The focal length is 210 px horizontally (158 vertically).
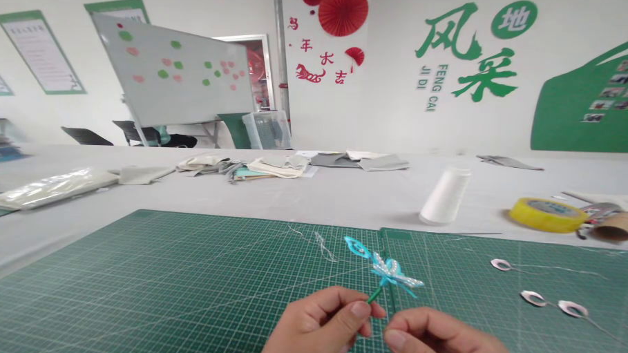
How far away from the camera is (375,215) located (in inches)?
20.64

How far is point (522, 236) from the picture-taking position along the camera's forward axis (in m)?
0.443

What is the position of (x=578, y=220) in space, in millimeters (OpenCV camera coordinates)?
(578, 126, 463)

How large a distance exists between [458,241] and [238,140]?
8.356 ft

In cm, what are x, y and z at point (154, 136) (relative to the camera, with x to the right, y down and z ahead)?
(-247.7, -82.0, 333.7)

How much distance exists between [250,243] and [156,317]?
0.602 feet

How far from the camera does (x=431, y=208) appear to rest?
47.4 centimetres

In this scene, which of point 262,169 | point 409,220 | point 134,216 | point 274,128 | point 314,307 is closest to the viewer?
point 314,307

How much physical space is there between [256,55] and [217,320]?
3.704 meters

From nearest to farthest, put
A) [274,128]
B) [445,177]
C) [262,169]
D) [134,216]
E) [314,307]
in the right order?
1. [314,307]
2. [445,177]
3. [134,216]
4. [262,169]
5. [274,128]

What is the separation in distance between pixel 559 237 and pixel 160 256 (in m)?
0.805

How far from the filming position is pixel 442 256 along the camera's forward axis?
379 millimetres

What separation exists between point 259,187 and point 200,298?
1.498 feet

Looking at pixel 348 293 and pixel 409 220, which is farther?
pixel 409 220

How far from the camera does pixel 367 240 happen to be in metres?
0.422

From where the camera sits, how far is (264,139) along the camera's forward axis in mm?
2829

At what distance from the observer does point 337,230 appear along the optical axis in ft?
1.483

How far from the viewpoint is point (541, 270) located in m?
0.347

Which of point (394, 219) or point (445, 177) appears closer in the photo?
point (445, 177)

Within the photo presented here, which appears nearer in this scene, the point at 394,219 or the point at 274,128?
the point at 394,219

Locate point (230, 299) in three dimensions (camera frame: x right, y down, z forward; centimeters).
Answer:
(-11.9, 23.2, 29.5)

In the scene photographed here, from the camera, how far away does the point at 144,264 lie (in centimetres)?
37.3

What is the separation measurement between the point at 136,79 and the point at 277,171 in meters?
1.928
